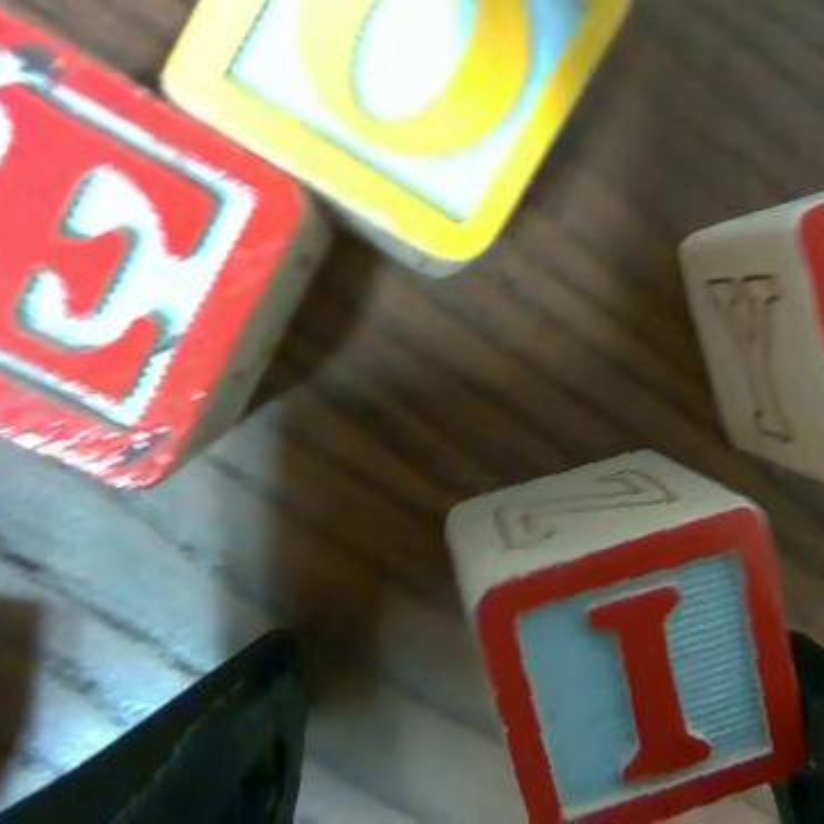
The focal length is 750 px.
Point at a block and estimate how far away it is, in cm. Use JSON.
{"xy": [65, 255], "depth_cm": 5.9}
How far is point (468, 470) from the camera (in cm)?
9.8
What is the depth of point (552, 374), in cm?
9.8
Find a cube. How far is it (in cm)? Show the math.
Position in the image: (614, 552)
Edge pixels: (492, 679), (779, 598)
Size in the image = √((779 - 492)² + (679 - 598)²) = 298 px
Actual size ≈ 2.9 cm
Depth = focal length · actual size / size in the image = 750 · 2.9 / 298 = 7.3 cm
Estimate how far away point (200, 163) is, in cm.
6.0
